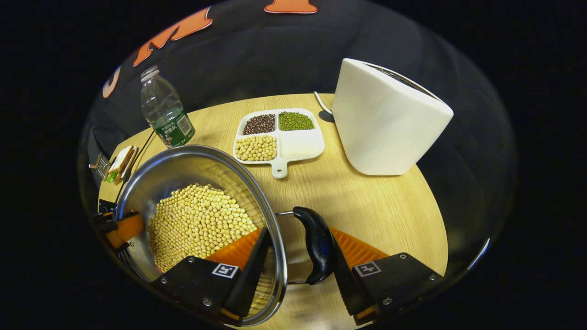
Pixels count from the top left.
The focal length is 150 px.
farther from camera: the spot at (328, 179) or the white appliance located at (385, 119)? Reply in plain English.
Ranking the spot at (328, 179) and the white appliance located at (385, 119) by depth, the farther comes out as the spot at (328, 179).
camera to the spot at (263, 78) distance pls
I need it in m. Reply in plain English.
Measured from the camera, the spot at (263, 78) is 0.378 m away.
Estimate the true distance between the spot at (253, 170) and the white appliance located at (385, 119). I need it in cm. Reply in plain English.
The distance of the spot at (253, 170) from the white appliance located at (385, 119) is about 21.1 cm.
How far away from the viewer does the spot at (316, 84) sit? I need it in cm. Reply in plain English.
The spot at (316, 84) lies at roughly 43.3 cm from the camera.
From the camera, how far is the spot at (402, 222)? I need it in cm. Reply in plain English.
The distance from the camera to the spot at (402, 222) is 17.3 cm.
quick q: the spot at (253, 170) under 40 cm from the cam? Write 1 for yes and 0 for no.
1
